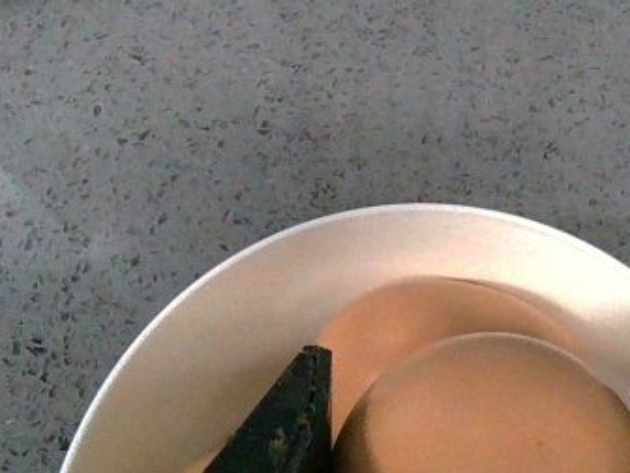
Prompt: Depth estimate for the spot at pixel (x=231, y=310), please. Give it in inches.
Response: Roughly 5.6 inches.

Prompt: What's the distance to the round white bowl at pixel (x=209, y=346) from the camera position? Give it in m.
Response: Roughly 0.140 metres.

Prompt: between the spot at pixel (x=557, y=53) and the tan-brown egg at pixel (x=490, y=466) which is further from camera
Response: The spot at pixel (x=557, y=53).

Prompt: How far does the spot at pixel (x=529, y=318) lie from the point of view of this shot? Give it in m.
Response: Roughly 0.133 metres.

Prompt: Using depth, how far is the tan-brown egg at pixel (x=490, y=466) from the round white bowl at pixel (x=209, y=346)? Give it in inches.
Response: Roughly 2.8 inches.

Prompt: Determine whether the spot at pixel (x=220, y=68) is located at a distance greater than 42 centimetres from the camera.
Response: No.

